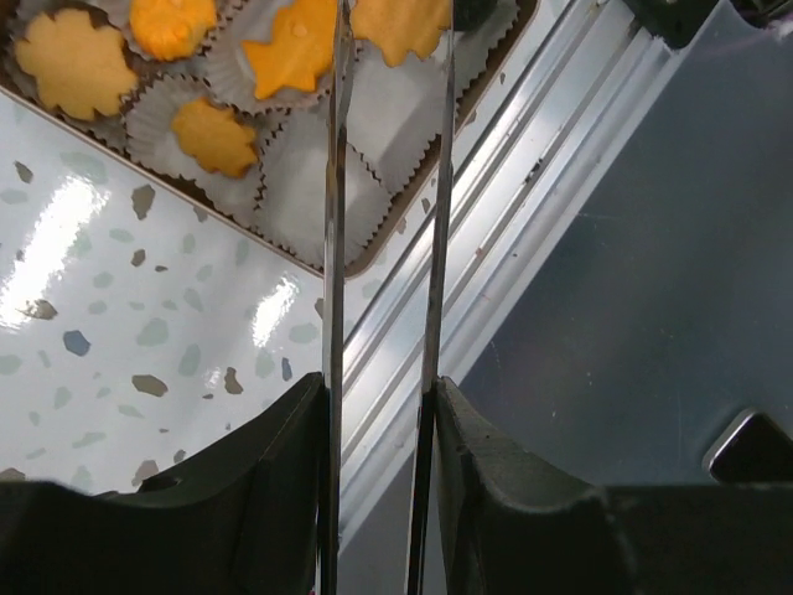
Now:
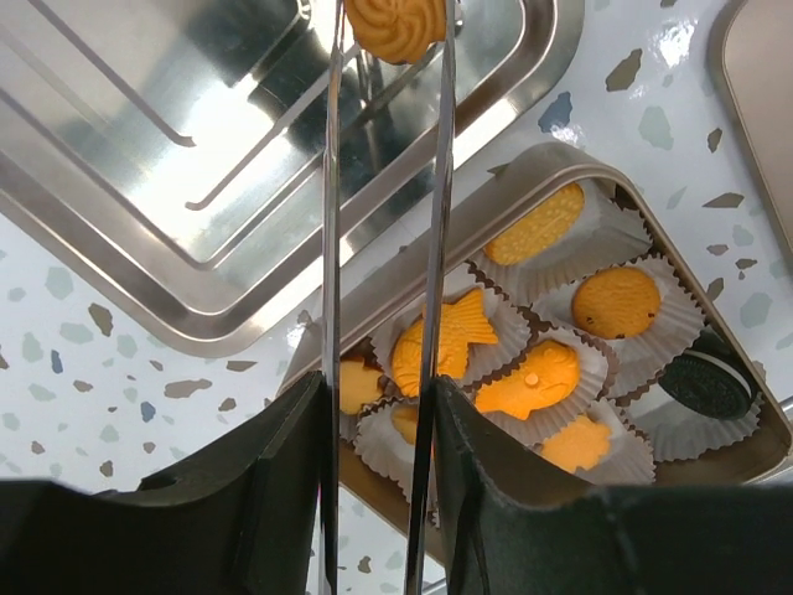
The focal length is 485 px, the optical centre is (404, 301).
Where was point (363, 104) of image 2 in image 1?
out of view
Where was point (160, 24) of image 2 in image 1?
out of view
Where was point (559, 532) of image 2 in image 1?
on the gripper
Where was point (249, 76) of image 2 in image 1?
out of view
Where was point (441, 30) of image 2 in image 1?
out of view
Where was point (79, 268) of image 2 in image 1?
out of view
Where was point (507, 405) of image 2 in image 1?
[288, 73]
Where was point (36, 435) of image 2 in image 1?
out of view
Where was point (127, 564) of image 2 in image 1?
on the gripper
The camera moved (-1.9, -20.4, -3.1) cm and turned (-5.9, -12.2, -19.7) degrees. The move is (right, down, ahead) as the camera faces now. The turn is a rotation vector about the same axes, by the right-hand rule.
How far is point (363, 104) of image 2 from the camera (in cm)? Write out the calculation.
Same point in image 1: out of view, so can't triangulate
Estimated depth ≈ 21.4 cm
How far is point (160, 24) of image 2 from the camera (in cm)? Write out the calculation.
Same point in image 1: out of view, so can't triangulate
Estimated depth ≈ 20.3 cm
